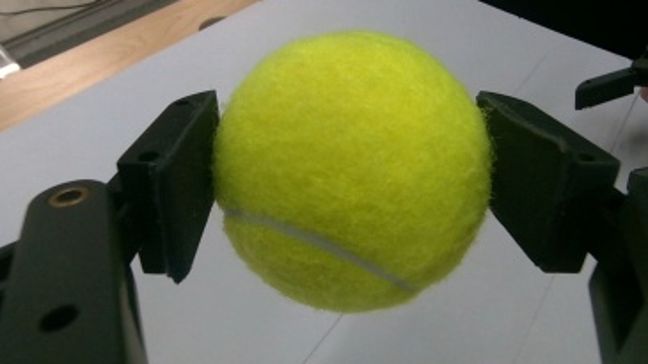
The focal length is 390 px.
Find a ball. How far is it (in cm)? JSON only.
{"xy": [352, 171], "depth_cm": 8.0}
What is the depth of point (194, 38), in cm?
40.7
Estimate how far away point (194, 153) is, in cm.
8.9
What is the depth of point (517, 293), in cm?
24.5
